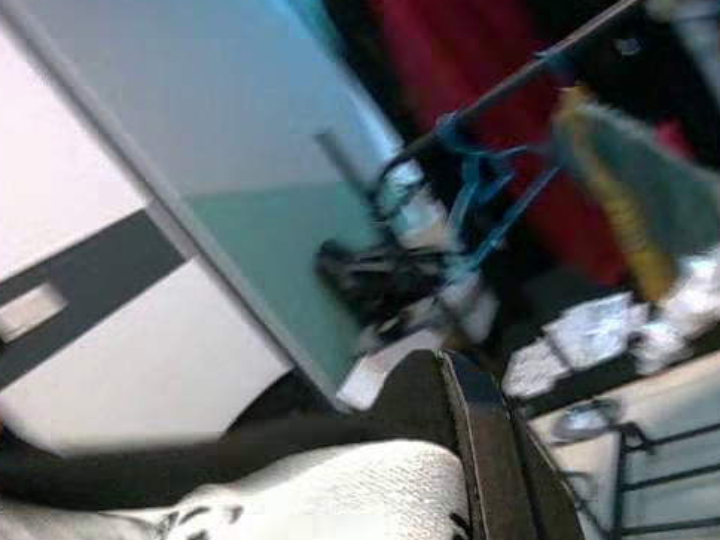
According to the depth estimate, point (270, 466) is 74 mm from the camera.
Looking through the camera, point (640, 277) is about 735 mm away.
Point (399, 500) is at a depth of 66 mm.
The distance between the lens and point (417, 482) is 67 mm.
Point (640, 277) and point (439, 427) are 742 mm apart.
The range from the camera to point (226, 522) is 69 mm.
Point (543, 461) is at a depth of 78 mm.
